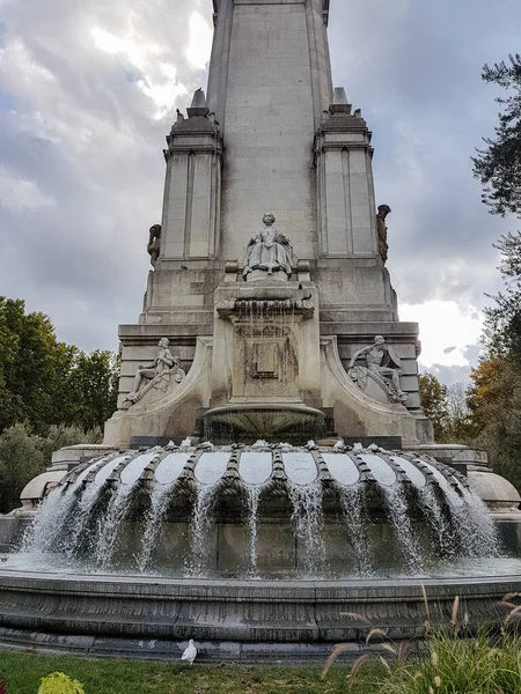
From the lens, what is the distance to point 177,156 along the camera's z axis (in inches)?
808

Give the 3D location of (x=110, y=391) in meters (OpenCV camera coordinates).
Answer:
(-12.59, 3.74, 49.19)

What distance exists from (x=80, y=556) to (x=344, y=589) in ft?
16.9

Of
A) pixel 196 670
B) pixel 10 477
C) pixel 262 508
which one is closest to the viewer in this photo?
pixel 196 670

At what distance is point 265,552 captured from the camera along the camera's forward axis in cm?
836

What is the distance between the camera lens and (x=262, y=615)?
5.50 metres

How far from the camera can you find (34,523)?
1024cm

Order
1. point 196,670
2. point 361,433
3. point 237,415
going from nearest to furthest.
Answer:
point 196,670 < point 237,415 < point 361,433

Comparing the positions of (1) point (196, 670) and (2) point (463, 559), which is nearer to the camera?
(1) point (196, 670)

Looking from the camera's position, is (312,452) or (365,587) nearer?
(365,587)

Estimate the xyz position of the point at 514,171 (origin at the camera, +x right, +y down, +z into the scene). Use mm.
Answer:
(9555, -6595, 22031)

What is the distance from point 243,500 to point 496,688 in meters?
5.42

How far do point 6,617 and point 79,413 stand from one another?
43.4m

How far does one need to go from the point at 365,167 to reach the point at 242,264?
5949mm

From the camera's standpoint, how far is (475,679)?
323 centimetres

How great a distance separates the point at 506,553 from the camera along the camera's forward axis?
1071 cm

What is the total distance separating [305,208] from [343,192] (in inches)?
56.5

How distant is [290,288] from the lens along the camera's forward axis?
1548cm

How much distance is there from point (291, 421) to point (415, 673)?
9.21 metres

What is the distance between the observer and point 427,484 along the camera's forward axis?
911 centimetres

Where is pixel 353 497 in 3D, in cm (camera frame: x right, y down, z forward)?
(134, 218, 845)

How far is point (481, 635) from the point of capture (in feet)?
12.1
